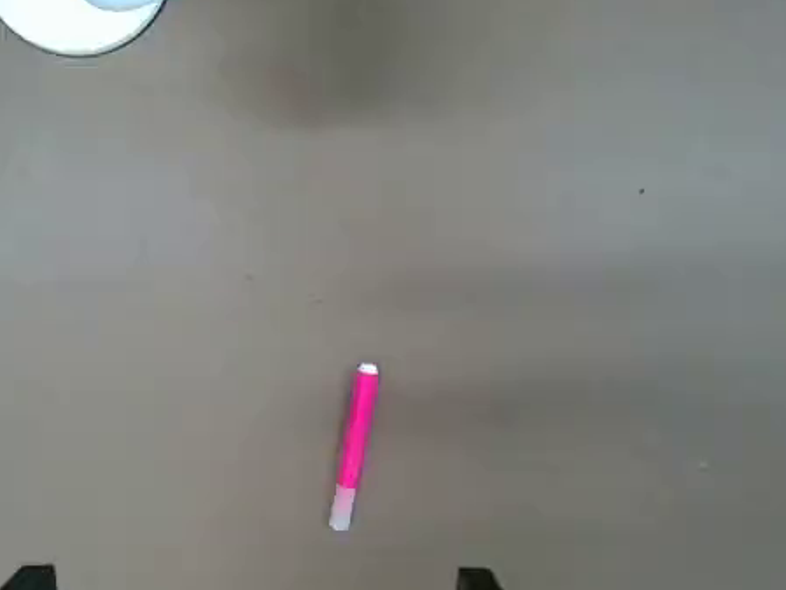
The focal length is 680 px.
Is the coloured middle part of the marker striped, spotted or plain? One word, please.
Plain

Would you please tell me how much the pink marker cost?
I can't tell what the pink marker cost from a photo.

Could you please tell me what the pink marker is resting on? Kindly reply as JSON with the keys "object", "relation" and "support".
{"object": "pink marker", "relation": "on", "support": "plain greyish surface"}

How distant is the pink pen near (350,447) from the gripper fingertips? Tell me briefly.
My estimate: 369 millimetres.

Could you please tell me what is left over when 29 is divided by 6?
Dividing 29 by 6 leaves a remainder of 5.

